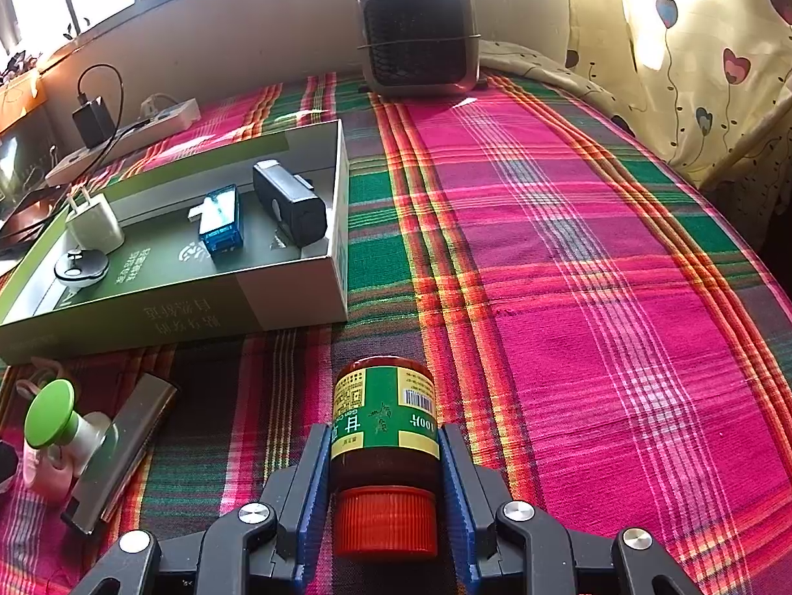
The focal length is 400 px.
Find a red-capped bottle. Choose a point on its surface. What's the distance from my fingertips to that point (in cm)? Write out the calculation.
Where the fingertips would meet: at (383, 446), depth ≈ 12.9 cm
Red-capped bottle: at (384, 470), depth ≈ 9.6 cm
Forward = object depth − fingertip depth = 9.6 − 12.9 = -3.3 cm
Right of the fingertips ≈ 0.0 cm
Down from the fingertips ≈ -0.3 cm
Distance = √(forward² + right² + down²) = √((-3.3)² + 0.0² + (-0.3)²) = 3.3 cm
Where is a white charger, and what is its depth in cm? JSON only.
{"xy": [92, 223], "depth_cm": 22.0}
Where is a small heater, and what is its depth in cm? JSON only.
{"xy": [421, 35], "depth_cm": 30.0}
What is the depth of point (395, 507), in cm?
9.2
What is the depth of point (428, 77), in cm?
33.2
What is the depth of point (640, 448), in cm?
11.4
